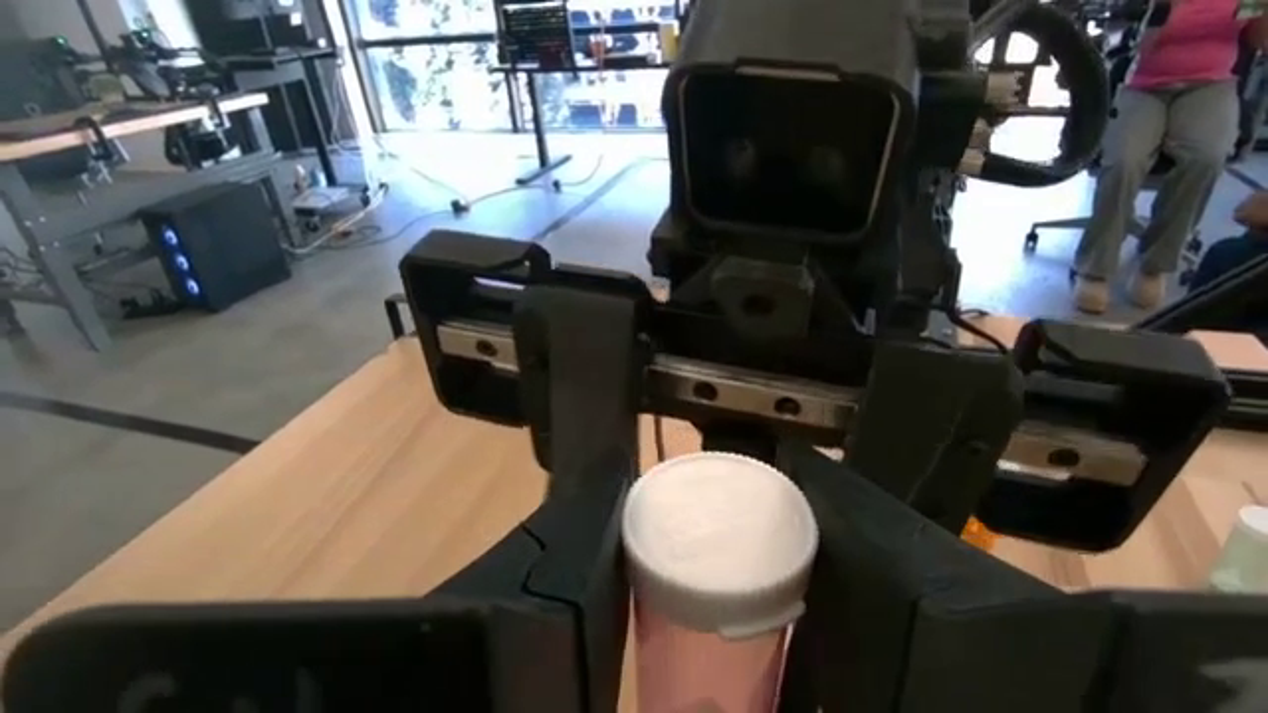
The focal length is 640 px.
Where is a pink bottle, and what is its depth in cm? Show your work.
Location: (720, 533)
Edge pixels: (633, 582), (805, 582)
Size in the image = 805 − 633 = 172 px
Real size ≈ 2.1 cm
Depth = focal length × real size / size in the image = 640 × 2.1 / 172 = 7.8 cm
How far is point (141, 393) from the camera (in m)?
2.310
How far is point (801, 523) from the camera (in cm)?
8.2
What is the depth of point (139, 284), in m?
2.935
